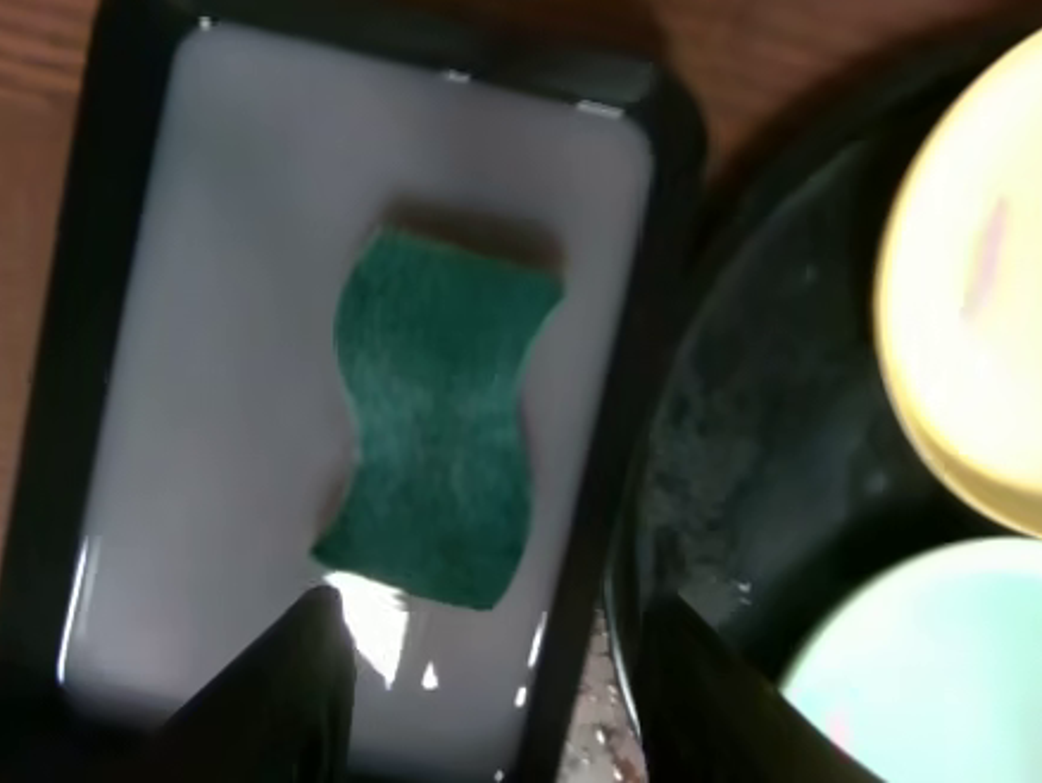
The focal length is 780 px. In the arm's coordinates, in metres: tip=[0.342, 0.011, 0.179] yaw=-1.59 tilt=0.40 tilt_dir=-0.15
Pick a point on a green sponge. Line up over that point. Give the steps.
Green sponge: pixel (441, 415)
Spot straight below the gripper: (465, 433)
Error right in the picture ~ -0.007 m
Error up in the picture ~ 0.007 m
Picture right, in the arm's axes = (cos(yaw), sin(yaw)) = (cos(-1.59), sin(-1.59)) = (-0.019, -1.000)
Picture up, in the arm's axes = (-sin(yaw), cos(yaw)) = (1.000, -0.019)
Move = error right * picture right + error up * picture up = -0.007 * (-0.019, -1.000) + 0.007 * (1.000, -0.019) = (0.007, 0.007) m
Goal = tip + move = (0.342, 0.011) + (0.007, 0.007) = (0.349, 0.018) m
Distance to move = sqrt(0.007**2 + 0.007**2) = 0.010 m
Lined up already (within 0.02 m)? 0.010 < 0.02, so yes
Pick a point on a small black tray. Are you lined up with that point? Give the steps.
Small black tray: pixel (91, 282)
Spot straight below the gripper: (465, 433)
Error right in the picture ~ -0.120 m
Error up in the picture ~ 0.049 m
Picture right, in the arm's axes = (cos(yaw), sin(yaw)) = (cos(-1.59), sin(-1.59)) = (-0.019, -1.000)
Picture up, in the arm's axes = (-sin(yaw), cos(yaw)) = (1.000, -0.019)
Move = error right * picture right + error up * picture up = -0.120 * (-0.019, -1.000) + 0.049 * (1.000, -0.019) = (0.051, 0.119) m
Goal = tip + move = (0.342, 0.011) + (0.051, 0.119) = (0.393, 0.130) m
Distance to move = sqrt(0.051**2 + 0.119**2) = 0.129 m
Lined up (within 0.02 m)? 0.129 >= 0.02, so no
